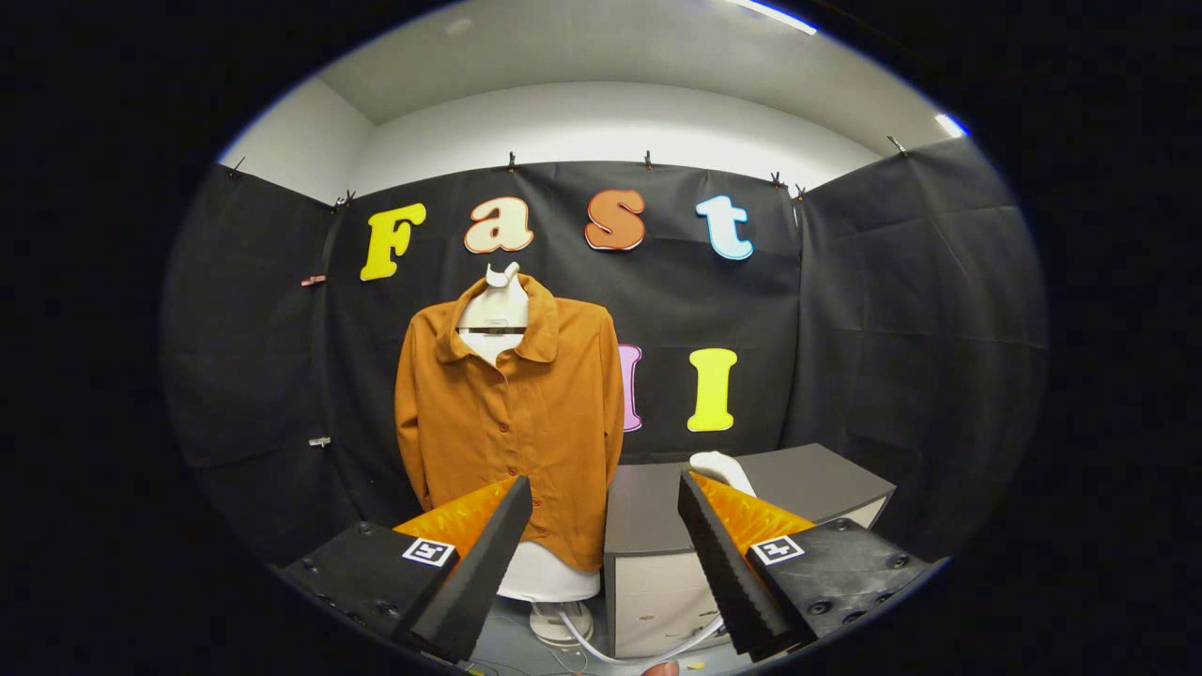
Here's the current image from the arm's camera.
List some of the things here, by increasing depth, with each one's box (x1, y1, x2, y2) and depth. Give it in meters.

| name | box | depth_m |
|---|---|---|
| brown button-up shirt | [395, 274, 624, 572] | 0.495 |
| yellow letter | [361, 203, 426, 282] | 0.830 |
| yellow letter | [464, 196, 533, 254] | 0.877 |
| orange letter | [585, 190, 646, 250] | 0.909 |
| pink letter | [619, 345, 641, 432] | 0.922 |
| blue letter | [696, 195, 753, 260] | 0.923 |
| black curtain | [327, 161, 800, 522] | 0.927 |
| yellow letter | [687, 348, 737, 432] | 0.937 |

